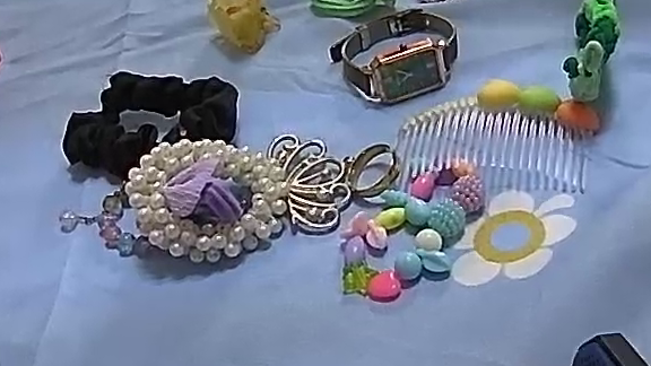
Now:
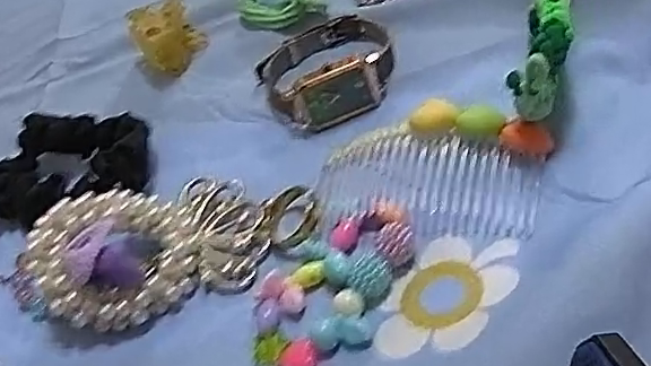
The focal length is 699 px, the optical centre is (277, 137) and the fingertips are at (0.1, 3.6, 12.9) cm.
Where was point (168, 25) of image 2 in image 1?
[247, 5]
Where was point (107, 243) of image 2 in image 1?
[211, 180]
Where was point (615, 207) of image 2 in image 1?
out of view
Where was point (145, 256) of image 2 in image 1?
[240, 197]
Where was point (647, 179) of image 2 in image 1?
out of view
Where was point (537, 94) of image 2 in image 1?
[591, 76]
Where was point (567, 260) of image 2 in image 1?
[616, 210]
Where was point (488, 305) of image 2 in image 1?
[551, 244]
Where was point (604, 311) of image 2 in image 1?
[647, 248]
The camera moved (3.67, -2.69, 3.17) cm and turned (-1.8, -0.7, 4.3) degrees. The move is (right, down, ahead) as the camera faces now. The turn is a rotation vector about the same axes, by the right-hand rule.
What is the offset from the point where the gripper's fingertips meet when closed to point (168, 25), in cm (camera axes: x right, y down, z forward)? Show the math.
Match in image 1: (247, 5)
Lens distortion: small
Without the rotation = (247, 5) rotated by (1.8, 0.7, -4.3) degrees = (245, -15)
Disparity in x = 245 - 168 = 77 px
Pixels from centre = 245 - 277 = -32 px
Depth = (focal length × move right - pixels from centre × move ahead) / disparity = (699 × 3.67 - (-32) × 3.17) / 77 = (2565.33 - (-101.44)) / 77 = 2666.77 / 77 = 34.6 cm
Right of the camera ≈ -5.5 cm
Down from the camera ≈ -5.7 cm
From the fingertips = (right, down, depth) - fingertips = (-5.5, -5.7, 34.6) - (0.1, 3.6, 12.9) = (-5.6, -9.3, 21.7) cm
Between the fingers? no
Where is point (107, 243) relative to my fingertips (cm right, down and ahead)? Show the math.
Match in image 1: (211, 180)
Lens distortion: small
Without the rotation = (211, 180) rotated by (1.8, 0.7, -4.3) degrees = (222, 162)
Disparity in x = 222 - 107 = 115 px
Pixels from centre = 222 - 277 = -55 px
Depth = (focal length × move right - pixels from centre × move ahead) / disparity = (699 × 3.67 - (-55) × 3.17) / 115 = (2565.33 - (-174.35)) / 115 = 2739.68 / 115 = 23.8 cm
Right of the camera ≈ -6.0 cm
Down from the camera ≈ 3.7 cm
From the fingertips = (right, down, depth) - fingertips = (-6.0, 3.7, 23.8) - (0.1, 3.6, 12.9) = (-6.1, 0.1, 10.9) cm
Between the fingers? no
